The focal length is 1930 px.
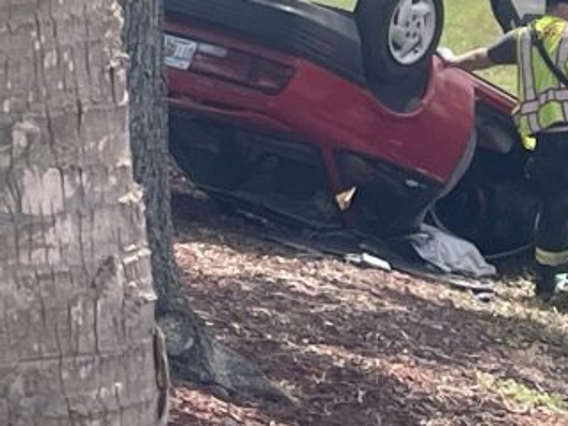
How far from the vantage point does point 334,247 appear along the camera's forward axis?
10.1 m

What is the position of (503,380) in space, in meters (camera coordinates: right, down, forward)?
(0.82, 0.63, 7.28)

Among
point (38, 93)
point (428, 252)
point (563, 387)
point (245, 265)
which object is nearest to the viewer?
point (38, 93)

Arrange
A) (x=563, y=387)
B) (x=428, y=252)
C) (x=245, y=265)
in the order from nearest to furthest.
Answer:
(x=563, y=387), (x=245, y=265), (x=428, y=252)

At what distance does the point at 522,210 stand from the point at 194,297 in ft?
13.5

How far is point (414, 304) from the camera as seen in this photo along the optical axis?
349 inches

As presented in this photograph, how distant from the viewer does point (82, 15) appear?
8.65ft

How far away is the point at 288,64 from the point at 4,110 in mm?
7147

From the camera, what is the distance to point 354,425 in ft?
19.4

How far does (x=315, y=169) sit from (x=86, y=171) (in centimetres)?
784

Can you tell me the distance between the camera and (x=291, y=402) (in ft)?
19.6

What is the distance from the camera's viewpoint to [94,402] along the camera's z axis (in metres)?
2.70

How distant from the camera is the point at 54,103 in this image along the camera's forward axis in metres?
2.61

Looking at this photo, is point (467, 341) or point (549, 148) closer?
point (467, 341)

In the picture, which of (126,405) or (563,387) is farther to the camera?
(563,387)

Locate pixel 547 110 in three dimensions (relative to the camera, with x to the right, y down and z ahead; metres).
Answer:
(1.40, -0.54, 10.22)

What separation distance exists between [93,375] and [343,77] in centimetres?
724

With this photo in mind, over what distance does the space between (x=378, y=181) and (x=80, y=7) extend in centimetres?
763

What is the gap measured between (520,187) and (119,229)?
872cm

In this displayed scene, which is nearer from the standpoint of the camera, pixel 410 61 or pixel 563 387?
pixel 563 387

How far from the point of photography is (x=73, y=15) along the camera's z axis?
2625 millimetres

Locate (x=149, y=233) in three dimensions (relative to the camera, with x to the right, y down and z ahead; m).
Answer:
(-0.41, 0.06, 5.99)

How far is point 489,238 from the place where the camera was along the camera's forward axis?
1125 cm
